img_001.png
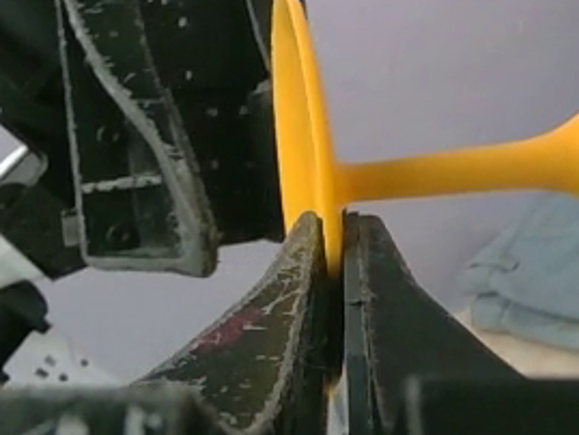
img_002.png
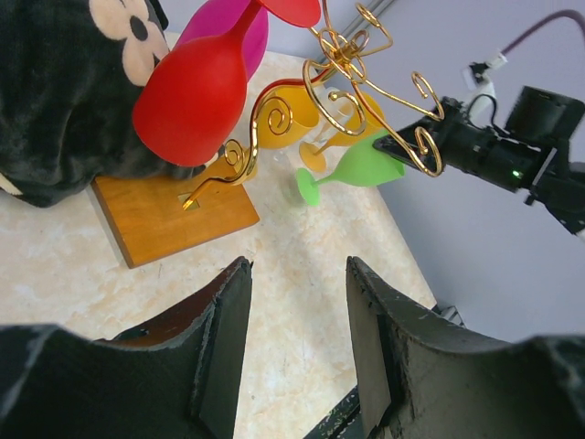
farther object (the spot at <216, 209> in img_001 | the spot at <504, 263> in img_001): the spot at <504, 263> in img_001
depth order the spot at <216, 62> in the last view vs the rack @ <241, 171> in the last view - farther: the rack @ <241, 171> in the last view
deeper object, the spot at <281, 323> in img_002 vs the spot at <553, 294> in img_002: the spot at <553, 294> in img_002
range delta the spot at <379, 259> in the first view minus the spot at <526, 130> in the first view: -29.1 inches
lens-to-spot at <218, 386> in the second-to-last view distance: 3.1 inches
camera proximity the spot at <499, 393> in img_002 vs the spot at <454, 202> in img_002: the spot at <499, 393> in img_002
